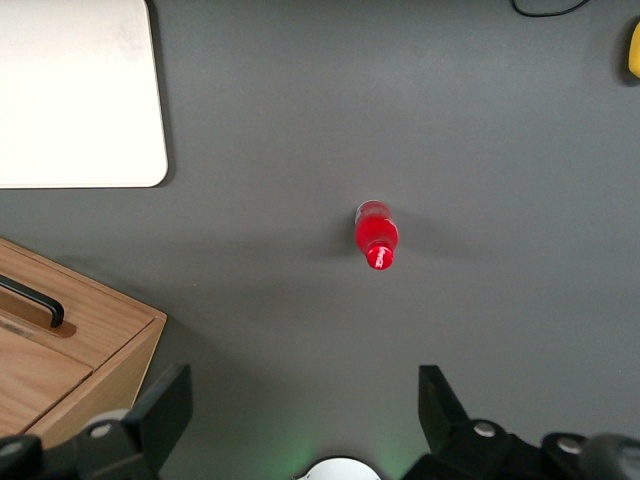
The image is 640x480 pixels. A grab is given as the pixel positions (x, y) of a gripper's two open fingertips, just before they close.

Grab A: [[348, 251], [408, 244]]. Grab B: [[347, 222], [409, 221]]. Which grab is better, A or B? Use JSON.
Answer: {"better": "A", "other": "misses"}

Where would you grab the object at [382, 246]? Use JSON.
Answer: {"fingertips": [[355, 249], [399, 238]]}

